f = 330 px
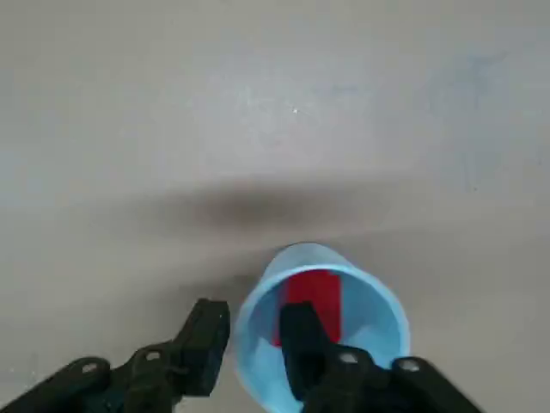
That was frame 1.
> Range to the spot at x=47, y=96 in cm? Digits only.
20.6
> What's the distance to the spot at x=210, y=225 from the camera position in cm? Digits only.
22.0
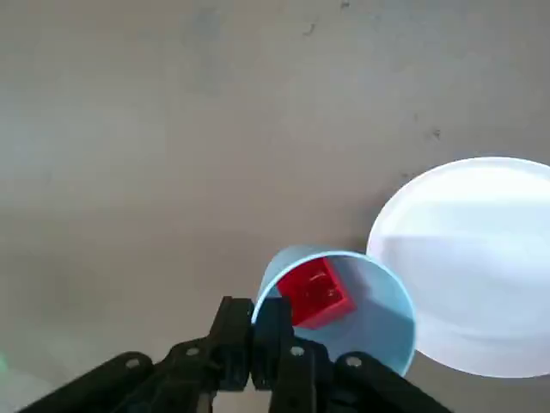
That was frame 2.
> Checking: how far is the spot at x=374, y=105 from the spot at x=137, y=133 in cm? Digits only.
29.1
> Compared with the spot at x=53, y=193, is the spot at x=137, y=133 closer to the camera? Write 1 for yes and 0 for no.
1
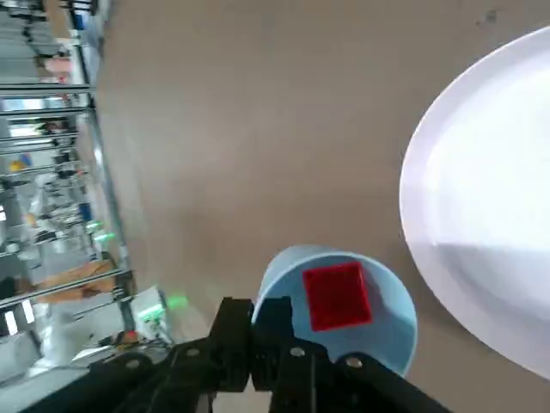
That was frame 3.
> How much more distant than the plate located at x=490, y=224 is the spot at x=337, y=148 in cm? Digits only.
10.8
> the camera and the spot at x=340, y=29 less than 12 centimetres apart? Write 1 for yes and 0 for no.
0
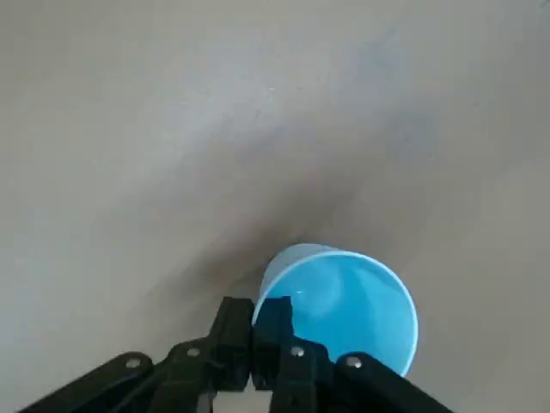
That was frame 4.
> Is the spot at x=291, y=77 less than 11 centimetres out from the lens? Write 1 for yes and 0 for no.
0
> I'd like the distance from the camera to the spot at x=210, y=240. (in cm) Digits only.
22.5
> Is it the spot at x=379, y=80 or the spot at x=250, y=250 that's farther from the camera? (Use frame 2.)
spot at x=250, y=250
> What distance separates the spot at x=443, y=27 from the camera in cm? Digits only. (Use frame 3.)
20.9
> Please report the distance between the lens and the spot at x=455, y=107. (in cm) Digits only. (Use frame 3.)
20.0
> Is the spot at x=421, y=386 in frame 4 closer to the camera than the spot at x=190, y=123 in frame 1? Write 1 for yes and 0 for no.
0
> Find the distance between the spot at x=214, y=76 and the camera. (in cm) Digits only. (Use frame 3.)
49.8
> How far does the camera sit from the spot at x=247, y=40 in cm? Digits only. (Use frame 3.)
40.0
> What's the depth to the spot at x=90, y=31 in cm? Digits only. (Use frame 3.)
136.7
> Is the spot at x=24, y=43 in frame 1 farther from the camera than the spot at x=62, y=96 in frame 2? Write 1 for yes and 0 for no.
0
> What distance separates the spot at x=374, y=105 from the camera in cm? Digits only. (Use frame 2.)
29.1
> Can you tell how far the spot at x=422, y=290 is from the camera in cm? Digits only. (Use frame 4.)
24.6
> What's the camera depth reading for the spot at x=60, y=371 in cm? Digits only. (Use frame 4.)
23.2
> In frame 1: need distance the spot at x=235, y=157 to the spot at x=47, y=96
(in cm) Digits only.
12.2
